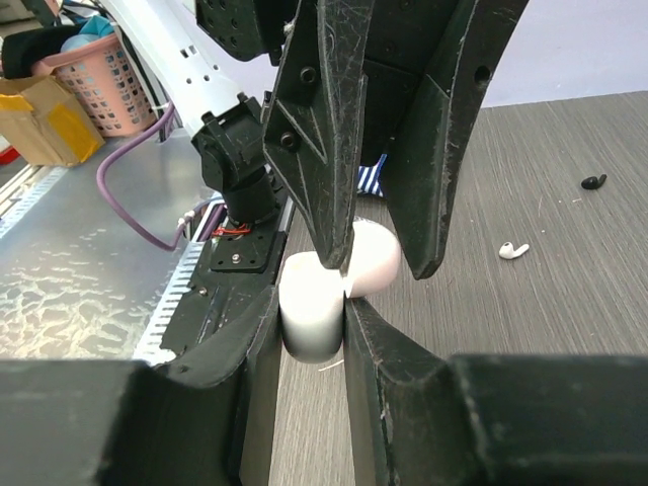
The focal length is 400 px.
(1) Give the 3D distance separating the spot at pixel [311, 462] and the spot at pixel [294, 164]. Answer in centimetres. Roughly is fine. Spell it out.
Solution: Twenty-three centimetres.
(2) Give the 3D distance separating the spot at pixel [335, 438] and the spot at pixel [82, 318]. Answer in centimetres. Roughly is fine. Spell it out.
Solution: Thirty-two centimetres.
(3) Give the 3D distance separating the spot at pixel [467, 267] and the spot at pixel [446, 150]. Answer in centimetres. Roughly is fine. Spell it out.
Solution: Twenty-eight centimetres.
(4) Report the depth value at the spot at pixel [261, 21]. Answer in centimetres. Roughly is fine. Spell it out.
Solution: Twenty-four centimetres.
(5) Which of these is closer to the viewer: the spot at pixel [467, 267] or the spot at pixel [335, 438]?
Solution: The spot at pixel [335, 438].
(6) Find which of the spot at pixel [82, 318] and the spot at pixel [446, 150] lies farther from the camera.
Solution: The spot at pixel [82, 318].
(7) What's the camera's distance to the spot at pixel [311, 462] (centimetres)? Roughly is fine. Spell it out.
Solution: Thirty centimetres.
